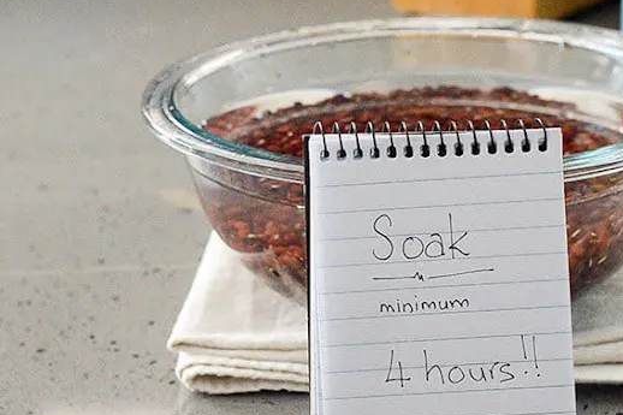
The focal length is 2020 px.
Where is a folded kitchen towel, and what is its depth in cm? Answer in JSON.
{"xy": [238, 331], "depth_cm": 71.8}
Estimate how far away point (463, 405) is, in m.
0.59
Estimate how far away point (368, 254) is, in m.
0.59
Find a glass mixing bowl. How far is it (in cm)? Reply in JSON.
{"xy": [421, 70], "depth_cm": 83.0}
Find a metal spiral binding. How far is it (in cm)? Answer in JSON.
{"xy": [423, 137], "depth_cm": 59.9}
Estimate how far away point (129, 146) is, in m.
0.96
